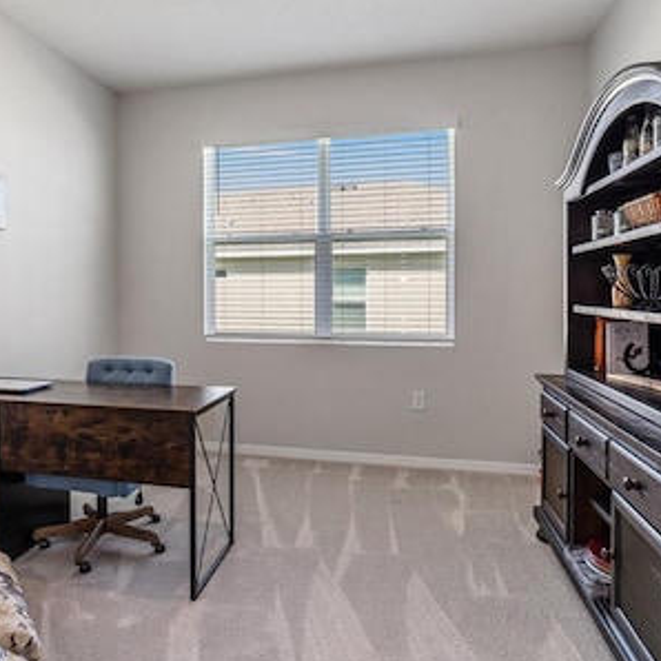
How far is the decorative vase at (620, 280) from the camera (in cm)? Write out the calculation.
Opposite edges: (621, 253), (622, 308)
Physical size ≈ 23.3 cm
Size in the image = √((622 − 621)² + (308 − 253)²) = 55 px
Focal length ≈ 570 px
Depth = focal length × physical size ÷ size in the image = 570 × 23.3 ÷ 55 = 241.5 cm
